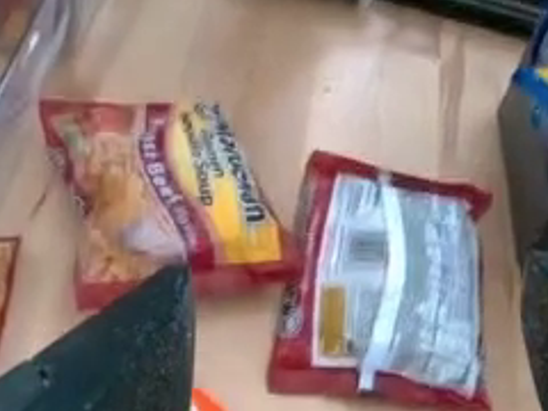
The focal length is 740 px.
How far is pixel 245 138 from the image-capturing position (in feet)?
1.633

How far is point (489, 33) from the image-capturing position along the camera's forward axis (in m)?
0.628

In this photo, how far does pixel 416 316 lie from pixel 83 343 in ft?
1.108

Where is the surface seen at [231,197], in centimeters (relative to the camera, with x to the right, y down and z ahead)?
(-2.3, -0.5, 41.1)

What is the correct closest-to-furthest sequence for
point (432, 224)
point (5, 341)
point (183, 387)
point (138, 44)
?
point (183, 387) → point (5, 341) → point (432, 224) → point (138, 44)

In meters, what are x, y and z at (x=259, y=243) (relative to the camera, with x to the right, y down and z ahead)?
(-0.008, 0.020, 0.405)

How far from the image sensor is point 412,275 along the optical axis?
1.349 feet

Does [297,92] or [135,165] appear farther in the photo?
[297,92]

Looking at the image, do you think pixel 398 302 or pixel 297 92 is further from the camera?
pixel 297 92

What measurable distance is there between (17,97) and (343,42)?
28.9 centimetres

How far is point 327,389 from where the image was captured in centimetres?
39.3

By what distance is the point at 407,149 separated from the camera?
0.520m

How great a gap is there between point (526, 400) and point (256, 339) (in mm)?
155

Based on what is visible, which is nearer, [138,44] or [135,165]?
[135,165]

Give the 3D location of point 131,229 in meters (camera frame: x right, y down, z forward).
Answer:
(-0.075, 0.012, 0.391)

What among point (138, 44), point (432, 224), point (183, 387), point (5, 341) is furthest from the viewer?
point (138, 44)

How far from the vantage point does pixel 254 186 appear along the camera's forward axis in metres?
0.429

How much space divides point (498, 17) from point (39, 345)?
458mm

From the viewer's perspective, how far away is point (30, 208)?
0.431 meters

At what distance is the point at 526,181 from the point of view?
1.572 ft

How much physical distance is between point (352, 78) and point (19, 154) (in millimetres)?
249

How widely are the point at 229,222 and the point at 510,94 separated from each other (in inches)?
9.98

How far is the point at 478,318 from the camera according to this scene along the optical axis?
16.35 inches
